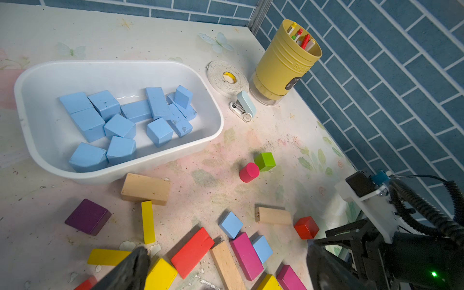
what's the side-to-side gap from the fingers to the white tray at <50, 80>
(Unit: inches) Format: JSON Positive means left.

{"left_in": 9.0}

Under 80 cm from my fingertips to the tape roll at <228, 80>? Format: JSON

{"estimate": true}

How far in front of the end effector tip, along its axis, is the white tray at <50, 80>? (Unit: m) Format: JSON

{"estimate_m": 0.169}

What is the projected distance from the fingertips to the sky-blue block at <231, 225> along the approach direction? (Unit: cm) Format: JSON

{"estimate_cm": 12.9}

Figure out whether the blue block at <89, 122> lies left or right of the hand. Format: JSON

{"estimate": "left"}

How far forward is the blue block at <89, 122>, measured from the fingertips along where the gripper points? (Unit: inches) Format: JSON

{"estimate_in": 6.3}

